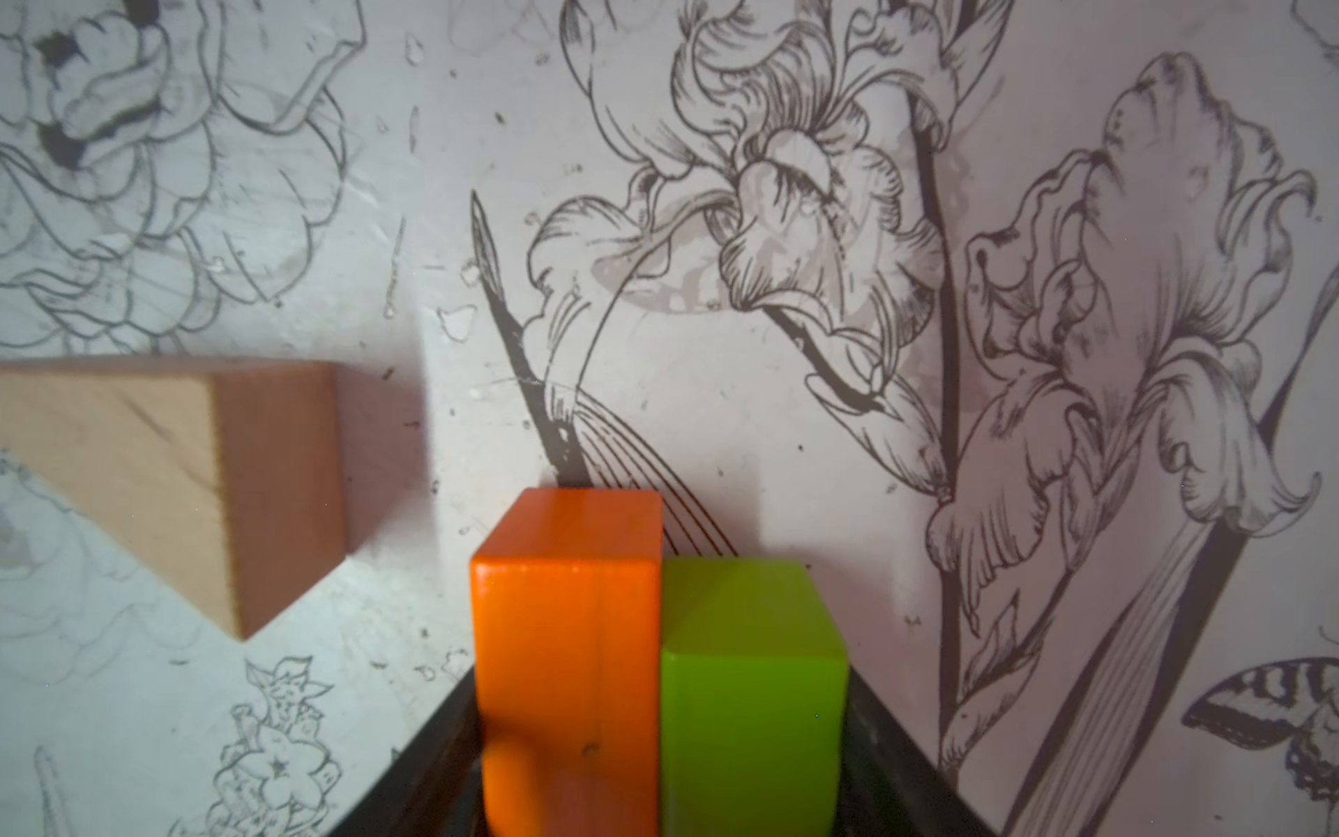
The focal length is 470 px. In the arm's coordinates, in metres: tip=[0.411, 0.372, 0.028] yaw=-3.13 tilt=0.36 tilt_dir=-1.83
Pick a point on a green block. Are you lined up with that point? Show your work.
Green block: pixel (755, 669)
Going straight down, the gripper lands at: (659, 679)
Error right in the image ≈ 0.013 m
Error up in the image ≈ 0.014 m
Image right, in the arm's axes = (cos(yaw), sin(yaw)) = (cos(-3.13), sin(-3.13)) = (-1.000, -0.012)
Image up, in the arm's axes = (-sin(yaw), cos(yaw)) = (0.012, -1.000)
Move = error right · image right + error up · image up = 0.013 · (-1.000, -0.012) + 0.014 · (0.012, -1.000) = (-0.013, -0.014) m
Target = tip + move = (0.411, 0.372) + (-0.013, -0.014) = (0.398, 0.358) m
Length of the move = √((-0.013)² + (-0.014)²) = 0.019 m
Lined up (within 0.02 m)? 0.019 < 0.02, so yes
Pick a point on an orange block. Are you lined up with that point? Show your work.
Orange block: pixel (565, 570)
Going straight down, the gripper lands at: (659, 679)
Error right in the image ≈ -0.017 m
Error up in the image ≈ 0.030 m
Image right, in the arm's axes = (cos(yaw), sin(yaw)) = (cos(-3.13), sin(-3.13)) = (-1.000, -0.012)
Image up, in the arm's axes = (-sin(yaw), cos(yaw)) = (0.012, -1.000)
Move = error right · image right + error up · image up = -0.017 · (-1.000, -0.012) + 0.030 · (0.012, -1.000) = (0.017, -0.030) m
Target = tip + move = (0.411, 0.372) + (0.017, -0.030) = (0.428, 0.342) m
Length of the move = √(0.017² + (-0.030)²) = 0.034 m
Lined up (within 0.02 m)? 0.034 ≥ 0.02, so no
